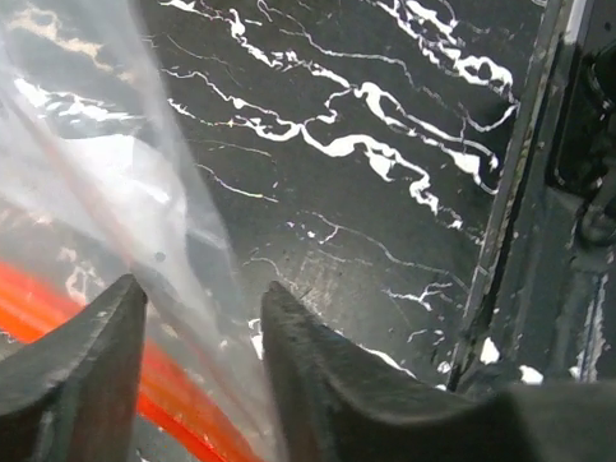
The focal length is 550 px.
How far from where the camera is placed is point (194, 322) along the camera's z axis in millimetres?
288

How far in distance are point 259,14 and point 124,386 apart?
12.26 inches

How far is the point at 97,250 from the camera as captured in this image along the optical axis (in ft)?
0.928

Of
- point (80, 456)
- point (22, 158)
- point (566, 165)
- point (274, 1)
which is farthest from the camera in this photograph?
point (566, 165)

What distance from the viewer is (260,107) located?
34.6cm

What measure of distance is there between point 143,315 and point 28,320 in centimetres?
14.2

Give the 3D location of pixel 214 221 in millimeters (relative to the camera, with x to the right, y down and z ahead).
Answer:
(-54, -5, 312)

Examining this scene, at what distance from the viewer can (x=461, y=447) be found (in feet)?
0.132

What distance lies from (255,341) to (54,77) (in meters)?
0.194

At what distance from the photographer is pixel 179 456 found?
0.878ft

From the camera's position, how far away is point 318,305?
31.8 cm

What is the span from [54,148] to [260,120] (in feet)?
0.412

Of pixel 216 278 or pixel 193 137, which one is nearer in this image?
pixel 216 278

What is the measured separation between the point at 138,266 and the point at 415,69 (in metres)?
0.235

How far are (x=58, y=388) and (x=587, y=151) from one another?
41.4 cm

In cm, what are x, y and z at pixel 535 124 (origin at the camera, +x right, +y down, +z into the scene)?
(15.4, -7.4, 41.3)

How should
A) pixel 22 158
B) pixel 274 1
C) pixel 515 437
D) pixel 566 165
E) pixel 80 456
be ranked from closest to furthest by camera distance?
pixel 515 437 < pixel 80 456 < pixel 22 158 < pixel 274 1 < pixel 566 165

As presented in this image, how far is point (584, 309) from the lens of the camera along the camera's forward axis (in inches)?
14.85

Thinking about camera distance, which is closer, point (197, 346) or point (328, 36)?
point (197, 346)

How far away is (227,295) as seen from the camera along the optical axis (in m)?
0.300

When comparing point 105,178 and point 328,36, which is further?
point 328,36

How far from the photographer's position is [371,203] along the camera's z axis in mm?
350

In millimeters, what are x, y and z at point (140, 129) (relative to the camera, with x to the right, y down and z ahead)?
(-98, -60, 313)
